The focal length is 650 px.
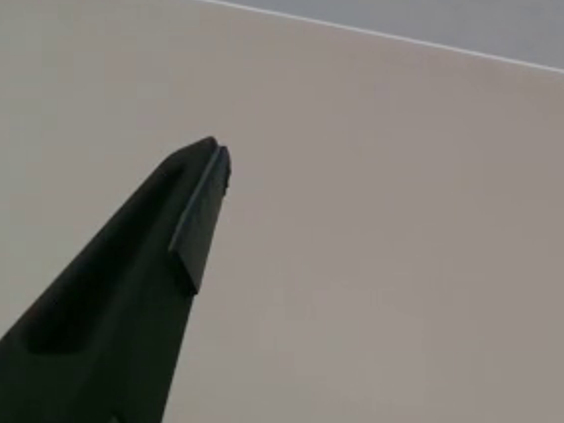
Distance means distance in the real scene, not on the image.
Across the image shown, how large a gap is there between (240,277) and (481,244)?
0.529 ft

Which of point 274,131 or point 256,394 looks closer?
point 256,394

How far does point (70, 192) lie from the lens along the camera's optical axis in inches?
17.38

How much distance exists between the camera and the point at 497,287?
402mm

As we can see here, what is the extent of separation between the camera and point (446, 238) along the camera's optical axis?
16.99 inches

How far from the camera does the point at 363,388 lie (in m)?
0.350

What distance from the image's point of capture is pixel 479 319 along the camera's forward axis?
0.384m

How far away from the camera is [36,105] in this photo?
50.6 centimetres

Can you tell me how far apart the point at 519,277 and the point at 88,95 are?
34.2 centimetres

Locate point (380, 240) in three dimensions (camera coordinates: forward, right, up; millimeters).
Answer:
(427, 66, -19)

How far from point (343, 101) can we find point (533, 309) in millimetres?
239

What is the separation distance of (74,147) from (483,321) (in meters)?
0.296

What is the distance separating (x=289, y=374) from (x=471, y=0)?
543mm

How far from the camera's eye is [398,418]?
0.340 meters

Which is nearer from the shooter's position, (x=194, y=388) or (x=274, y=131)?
(x=194, y=388)

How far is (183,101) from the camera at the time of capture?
1.712 feet

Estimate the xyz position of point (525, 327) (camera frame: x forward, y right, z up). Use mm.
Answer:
(381, 148, -72)

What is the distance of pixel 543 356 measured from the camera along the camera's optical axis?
36.7cm

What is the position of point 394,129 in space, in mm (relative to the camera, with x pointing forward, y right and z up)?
(517, 91, 66)

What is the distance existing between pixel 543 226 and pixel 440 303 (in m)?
0.115
